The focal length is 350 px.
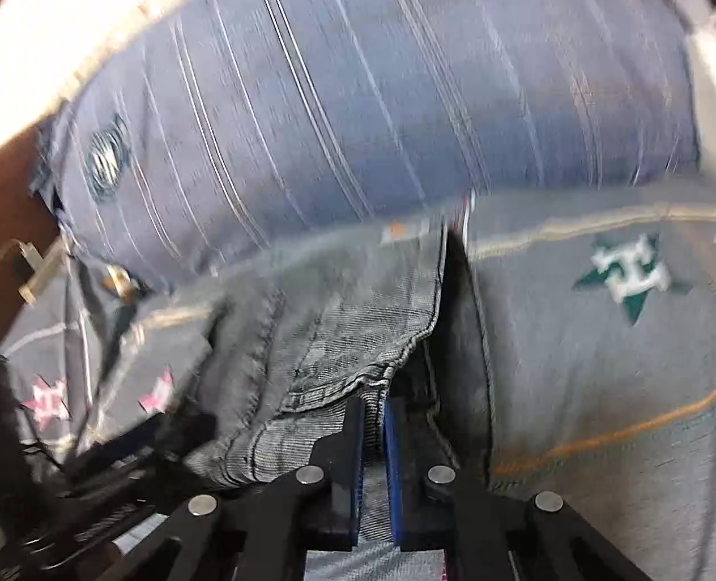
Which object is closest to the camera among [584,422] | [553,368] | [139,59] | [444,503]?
[444,503]

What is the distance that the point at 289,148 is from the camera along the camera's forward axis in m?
0.416

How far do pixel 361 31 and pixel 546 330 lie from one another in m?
0.384

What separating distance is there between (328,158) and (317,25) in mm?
183

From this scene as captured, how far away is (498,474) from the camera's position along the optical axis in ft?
0.538

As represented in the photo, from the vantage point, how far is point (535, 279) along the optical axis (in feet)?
0.829

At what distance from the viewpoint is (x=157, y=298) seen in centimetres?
54.7

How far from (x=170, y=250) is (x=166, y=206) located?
3.02 inches

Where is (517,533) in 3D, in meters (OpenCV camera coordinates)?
(0.035, 0.052, 0.056)

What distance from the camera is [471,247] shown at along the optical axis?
31.4 centimetres

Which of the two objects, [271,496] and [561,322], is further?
[561,322]

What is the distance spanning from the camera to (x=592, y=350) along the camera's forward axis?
0.619ft

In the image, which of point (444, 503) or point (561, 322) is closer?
point (444, 503)

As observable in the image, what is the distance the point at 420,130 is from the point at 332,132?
106 millimetres

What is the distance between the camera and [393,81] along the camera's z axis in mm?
355

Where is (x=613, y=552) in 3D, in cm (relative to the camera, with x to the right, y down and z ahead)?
(5.2, 5.2, 4.0)

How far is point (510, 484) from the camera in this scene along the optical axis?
15.7 centimetres
